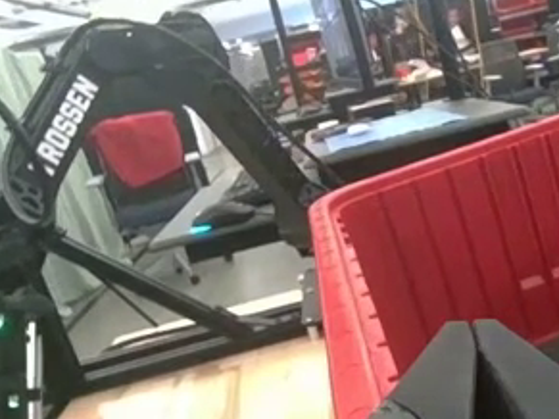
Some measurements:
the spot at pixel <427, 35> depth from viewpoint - 189 cm
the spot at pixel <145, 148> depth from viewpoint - 484 cm
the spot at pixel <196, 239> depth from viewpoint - 125 cm
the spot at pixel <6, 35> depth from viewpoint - 498 cm
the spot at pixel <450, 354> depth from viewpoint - 9 cm
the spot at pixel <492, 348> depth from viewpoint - 9 cm
